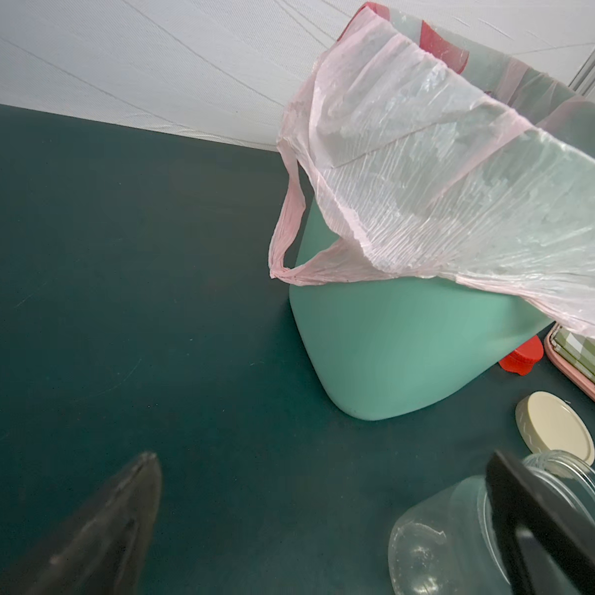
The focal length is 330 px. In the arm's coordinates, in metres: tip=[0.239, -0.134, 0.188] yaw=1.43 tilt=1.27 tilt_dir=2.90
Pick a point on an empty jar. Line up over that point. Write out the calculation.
Empty jar: at (434, 546)
Where the gripper would land: (233, 572)
Error right in the picture ~ 0.153 m
Error up in the picture ~ 0.021 m
Picture right, in the arm's axes = (cos(yaw), sin(yaw)) = (cos(1.43), sin(1.43)) = (0.140, 0.990)
Picture up, in the arm's axes = (-sin(yaw), cos(yaw)) = (-0.990, 0.140)
Move = error right * picture right + error up * picture up = 0.153 * (0.140, 0.990) + 0.021 * (-0.990, 0.140) = (0.001, 0.154) m
Goal = tip + move = (0.239, -0.134) + (0.001, 0.154) = (0.240, 0.020) m
Length of the move = sqrt(0.001**2 + 0.154**2) = 0.154 m
Already lined up (within 0.02 m)? 0.154 >= 0.02, so no
